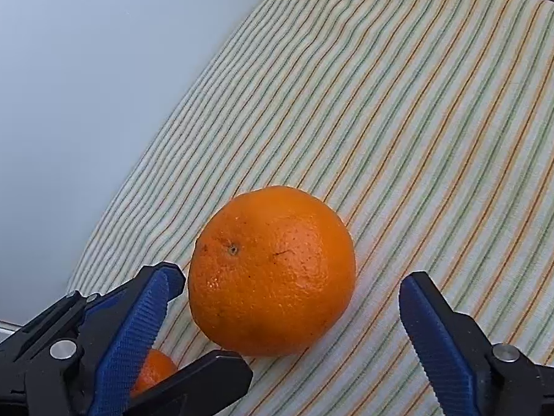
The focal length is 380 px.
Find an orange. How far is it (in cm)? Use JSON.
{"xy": [271, 274], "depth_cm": 12.2}
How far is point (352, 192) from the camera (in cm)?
17.0
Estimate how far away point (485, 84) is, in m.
0.153
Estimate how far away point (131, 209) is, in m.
0.257
